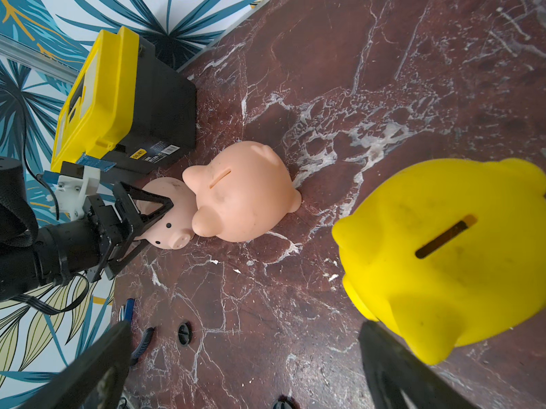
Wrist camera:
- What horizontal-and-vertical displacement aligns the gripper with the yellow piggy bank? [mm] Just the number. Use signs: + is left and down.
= -104, -17
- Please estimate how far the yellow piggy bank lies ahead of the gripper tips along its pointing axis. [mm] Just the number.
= 31
